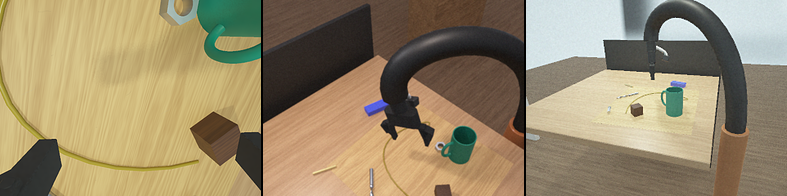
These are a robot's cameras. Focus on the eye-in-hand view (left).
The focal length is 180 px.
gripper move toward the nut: 3.1 centimeters to the right, 7.3 centimeters up, 10.6 centimeters forward.
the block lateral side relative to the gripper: Right.
